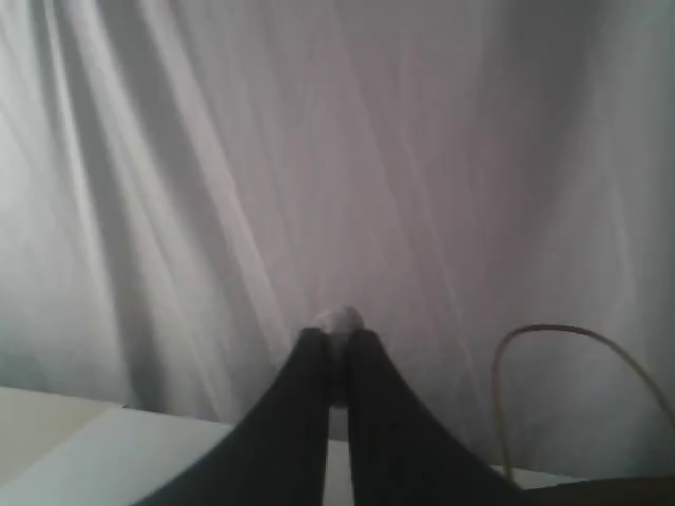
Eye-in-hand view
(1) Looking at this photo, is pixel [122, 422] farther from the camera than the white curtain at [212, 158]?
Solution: yes
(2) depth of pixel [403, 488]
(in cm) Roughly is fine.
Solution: 6
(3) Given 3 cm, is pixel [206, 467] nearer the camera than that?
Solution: no
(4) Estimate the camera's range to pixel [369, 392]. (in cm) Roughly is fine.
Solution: 9
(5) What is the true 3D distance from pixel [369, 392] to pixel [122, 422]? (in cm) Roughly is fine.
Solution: 63
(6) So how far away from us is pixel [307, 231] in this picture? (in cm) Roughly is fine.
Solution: 46
